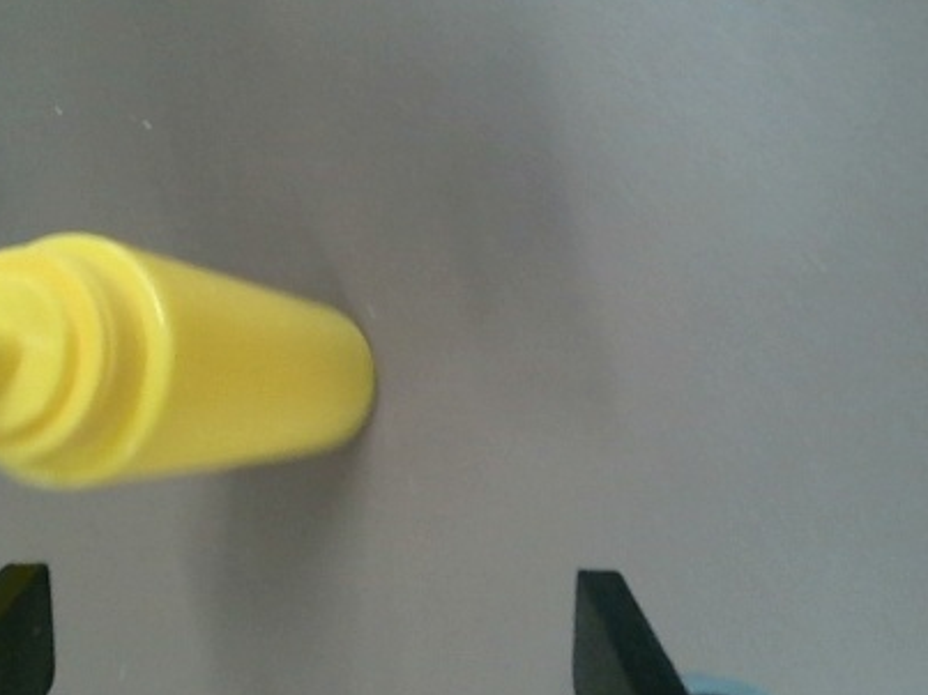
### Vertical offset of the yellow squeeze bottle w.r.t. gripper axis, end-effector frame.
45 mm up.

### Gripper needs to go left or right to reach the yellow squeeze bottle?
Left.

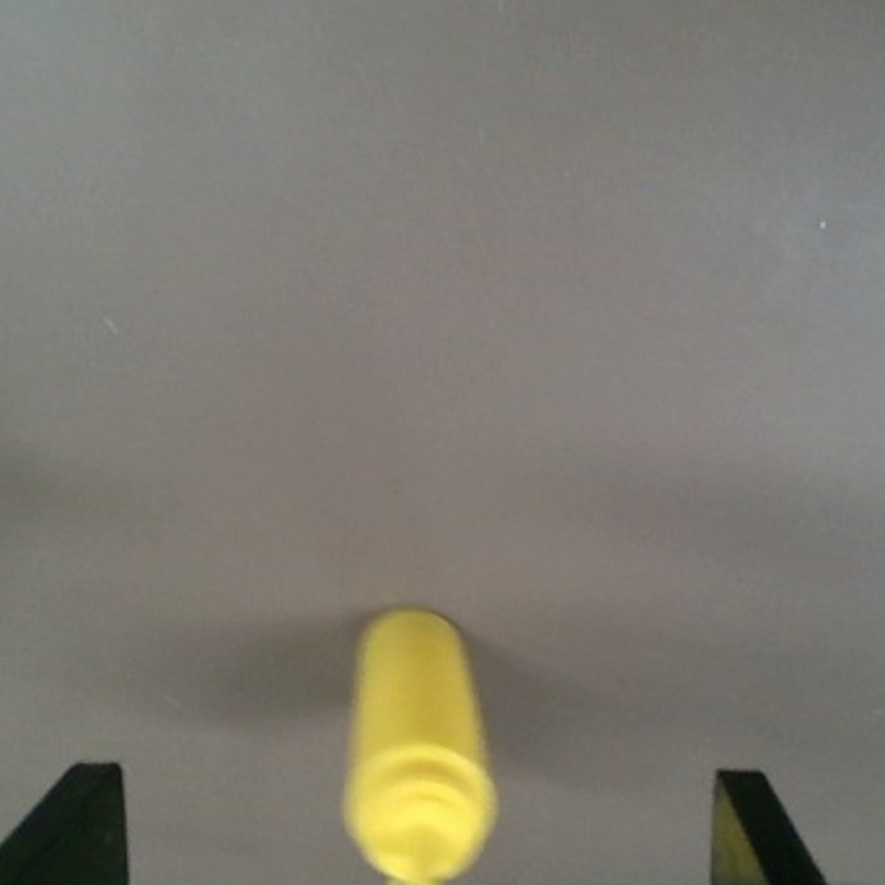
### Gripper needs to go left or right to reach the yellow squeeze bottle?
Left.

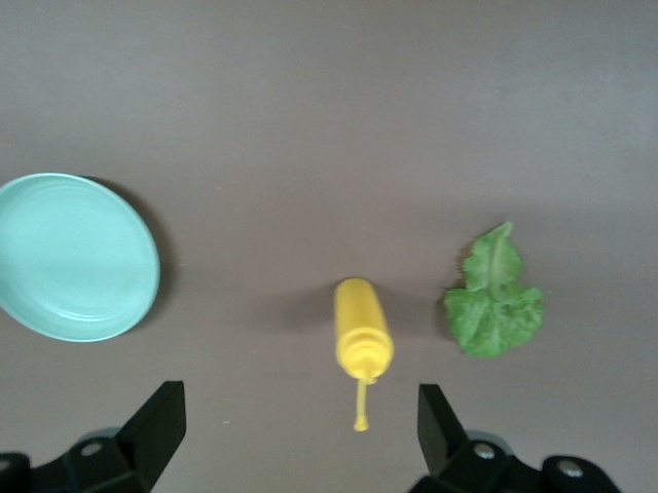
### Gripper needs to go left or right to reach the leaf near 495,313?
Right.

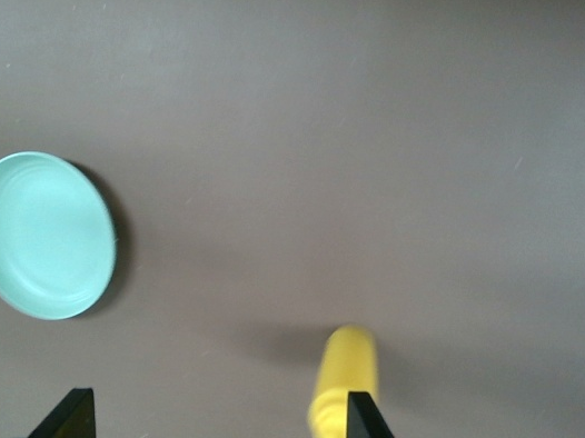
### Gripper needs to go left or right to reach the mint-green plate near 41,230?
Left.

